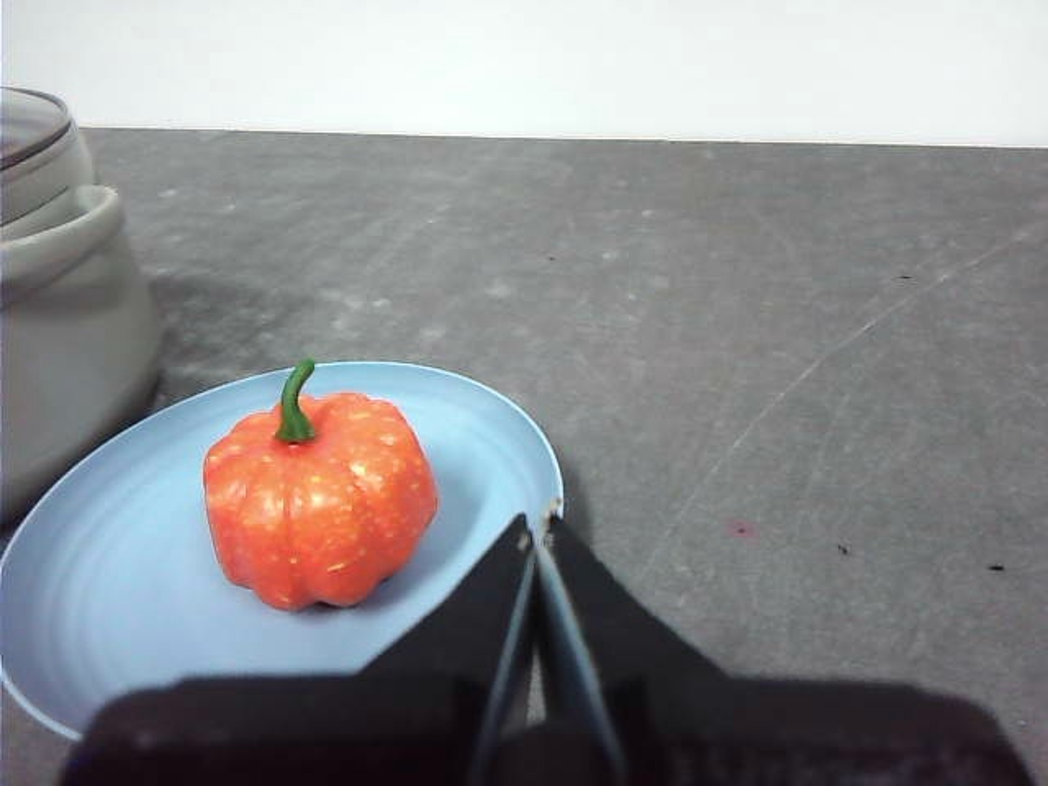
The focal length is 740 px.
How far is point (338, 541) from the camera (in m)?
0.238
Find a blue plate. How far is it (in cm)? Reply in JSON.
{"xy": [475, 442], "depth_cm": 33.0}
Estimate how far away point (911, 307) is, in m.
0.429
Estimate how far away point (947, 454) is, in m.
0.321
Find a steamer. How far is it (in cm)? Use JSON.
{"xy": [64, 313], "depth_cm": 28.2}
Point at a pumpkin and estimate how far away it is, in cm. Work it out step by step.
Pixel: (320, 498)
Endpoints: (206, 510), (436, 491)
Size in pixels = √((436 − 206)² + (510 − 491)²) = 231 px
True size ≈ 7.7 cm
Distance = focal length × true size ÷ size in pixels = 740 × 7.7 ÷ 231 = 24.7 cm
